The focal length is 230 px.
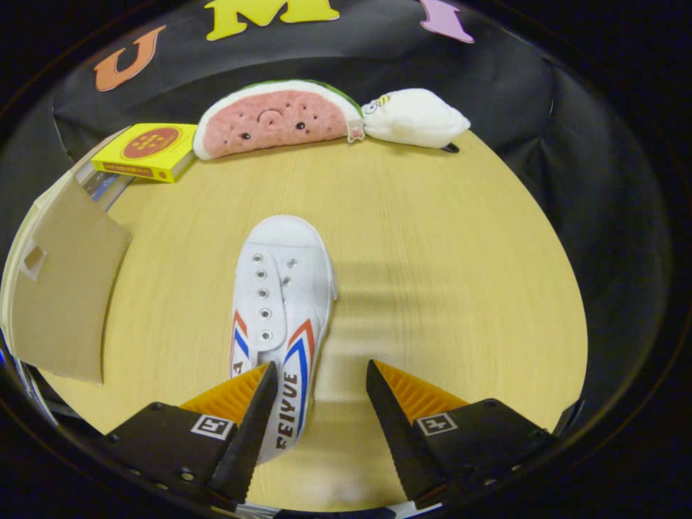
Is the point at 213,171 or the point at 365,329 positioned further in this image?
the point at 213,171

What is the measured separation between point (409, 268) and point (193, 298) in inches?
9.28

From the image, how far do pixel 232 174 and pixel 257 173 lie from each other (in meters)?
0.046

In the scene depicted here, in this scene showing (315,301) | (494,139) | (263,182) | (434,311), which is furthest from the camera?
(494,139)

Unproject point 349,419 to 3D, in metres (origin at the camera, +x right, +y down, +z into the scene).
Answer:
(0.007, 0.158, 0.154)

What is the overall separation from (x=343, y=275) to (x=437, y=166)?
292 millimetres

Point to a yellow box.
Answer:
(148, 150)

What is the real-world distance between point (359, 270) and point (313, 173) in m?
0.193

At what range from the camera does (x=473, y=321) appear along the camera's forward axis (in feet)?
0.684

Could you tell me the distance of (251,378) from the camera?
0.379 ft

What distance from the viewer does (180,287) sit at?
0.700 ft

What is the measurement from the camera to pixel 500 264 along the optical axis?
9.88 inches

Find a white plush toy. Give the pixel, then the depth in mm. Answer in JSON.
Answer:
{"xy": [414, 117], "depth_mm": 298}

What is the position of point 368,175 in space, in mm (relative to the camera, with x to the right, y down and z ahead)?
(35, -142, 321)

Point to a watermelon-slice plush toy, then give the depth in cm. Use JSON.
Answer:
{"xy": [276, 119], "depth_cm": 28.9}

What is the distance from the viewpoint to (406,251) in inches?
9.79

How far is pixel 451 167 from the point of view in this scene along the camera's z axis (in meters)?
0.360

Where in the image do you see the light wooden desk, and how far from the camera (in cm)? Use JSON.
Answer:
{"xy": [449, 274], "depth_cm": 23.7}

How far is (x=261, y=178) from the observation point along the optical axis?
0.318 metres

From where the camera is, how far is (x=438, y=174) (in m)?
0.340
